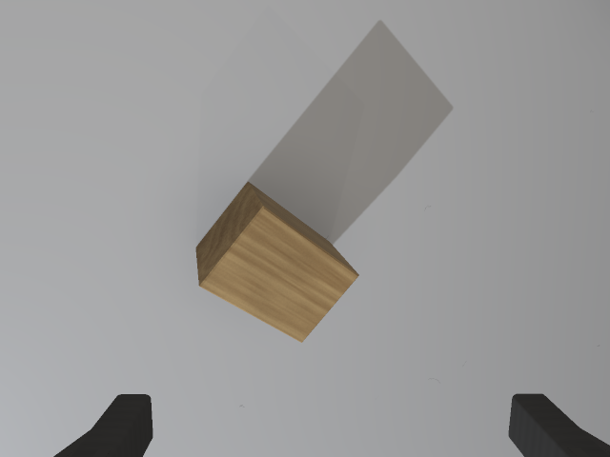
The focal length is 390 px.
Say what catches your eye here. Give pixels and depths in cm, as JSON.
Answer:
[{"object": "block", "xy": [272, 265], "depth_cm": 16.8}]

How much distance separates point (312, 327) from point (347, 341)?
74mm

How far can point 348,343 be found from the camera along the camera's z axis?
25.2 centimetres

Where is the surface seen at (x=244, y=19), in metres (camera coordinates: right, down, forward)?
(-0.026, -0.091, 0.169)

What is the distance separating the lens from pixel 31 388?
0.201 metres

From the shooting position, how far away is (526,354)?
0.309 m

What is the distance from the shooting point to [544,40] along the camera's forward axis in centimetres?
21.4

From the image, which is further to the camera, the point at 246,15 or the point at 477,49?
the point at 477,49

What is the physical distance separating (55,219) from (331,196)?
5.21 inches

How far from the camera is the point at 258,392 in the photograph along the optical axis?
24.5 centimetres

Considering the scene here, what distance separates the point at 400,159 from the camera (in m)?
0.215

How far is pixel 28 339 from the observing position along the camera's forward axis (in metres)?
0.191

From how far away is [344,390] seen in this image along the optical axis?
0.266 m

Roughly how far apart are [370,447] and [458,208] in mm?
192

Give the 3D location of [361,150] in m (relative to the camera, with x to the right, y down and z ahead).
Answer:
(0.030, -0.041, 0.206)

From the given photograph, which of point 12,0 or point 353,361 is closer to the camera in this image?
point 12,0

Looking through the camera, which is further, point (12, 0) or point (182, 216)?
point (182, 216)

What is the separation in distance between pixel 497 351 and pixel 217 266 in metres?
0.242
